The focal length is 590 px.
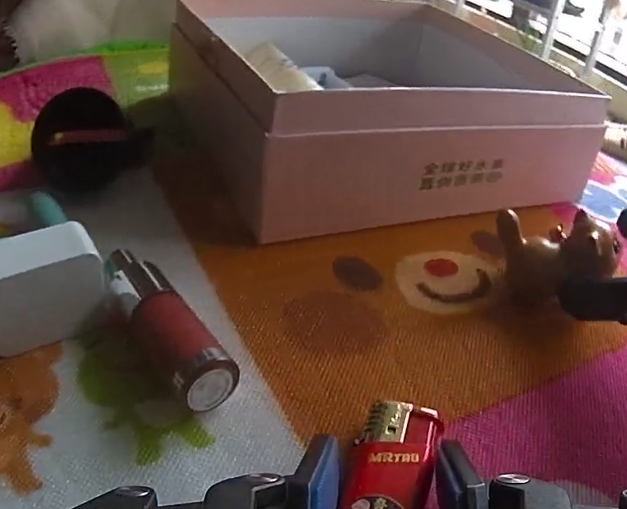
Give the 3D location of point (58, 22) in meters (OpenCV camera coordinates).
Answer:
(-0.213, -0.192, 0.432)

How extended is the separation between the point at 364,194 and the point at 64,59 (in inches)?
12.25

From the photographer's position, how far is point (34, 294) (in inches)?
7.04

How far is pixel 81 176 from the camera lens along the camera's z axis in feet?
0.855

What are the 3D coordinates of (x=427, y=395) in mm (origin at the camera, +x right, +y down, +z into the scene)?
(38, 47, 192)

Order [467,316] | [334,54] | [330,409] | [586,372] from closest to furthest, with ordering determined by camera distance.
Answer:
[330,409], [586,372], [467,316], [334,54]

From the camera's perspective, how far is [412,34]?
1.436ft

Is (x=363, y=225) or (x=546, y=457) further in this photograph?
(x=363, y=225)

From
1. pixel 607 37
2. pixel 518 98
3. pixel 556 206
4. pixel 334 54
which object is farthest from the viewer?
pixel 607 37

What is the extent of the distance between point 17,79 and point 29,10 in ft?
0.207

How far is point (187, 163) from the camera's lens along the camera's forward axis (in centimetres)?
31.0

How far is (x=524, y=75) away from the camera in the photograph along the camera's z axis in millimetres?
351

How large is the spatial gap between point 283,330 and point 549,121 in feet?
0.574

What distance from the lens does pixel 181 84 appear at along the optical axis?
0.357m

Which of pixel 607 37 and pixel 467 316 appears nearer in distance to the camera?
pixel 467 316

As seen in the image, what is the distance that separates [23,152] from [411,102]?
21.6cm

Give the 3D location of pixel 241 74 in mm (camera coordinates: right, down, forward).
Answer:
(-32, -78, 249)

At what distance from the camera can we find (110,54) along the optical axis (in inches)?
17.71

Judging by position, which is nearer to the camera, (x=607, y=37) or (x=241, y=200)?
(x=241, y=200)

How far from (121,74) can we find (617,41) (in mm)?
2332

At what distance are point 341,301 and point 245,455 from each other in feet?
0.265

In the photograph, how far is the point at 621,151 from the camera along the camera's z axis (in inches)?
74.58

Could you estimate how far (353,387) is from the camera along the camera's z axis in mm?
193
